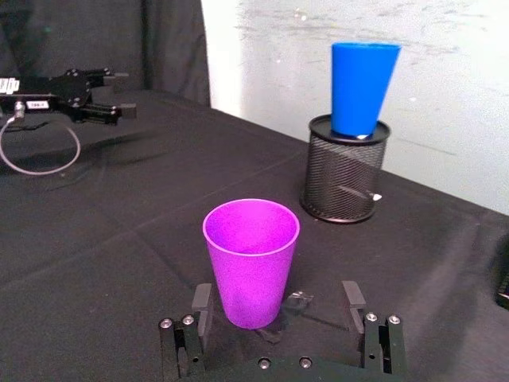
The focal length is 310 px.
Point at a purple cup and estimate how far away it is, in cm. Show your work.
Location: (251, 234)
Edges: (243, 199), (275, 317)
Size in the image = √((275 − 243)² + (317 − 199)²) = 122 px
Physical size ≈ 9.3 cm
Depth = focal length × physical size / size in the image = 310 × 9.3 / 122 = 23.6 cm
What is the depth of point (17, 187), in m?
0.409
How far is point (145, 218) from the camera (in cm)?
35.4
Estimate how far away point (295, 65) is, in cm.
86.0
